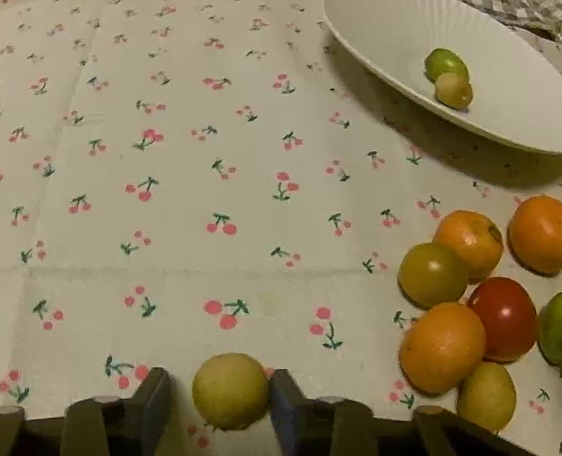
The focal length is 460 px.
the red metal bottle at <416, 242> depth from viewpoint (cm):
not in frame
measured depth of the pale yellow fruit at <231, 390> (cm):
14.0
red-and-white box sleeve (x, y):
not in the image
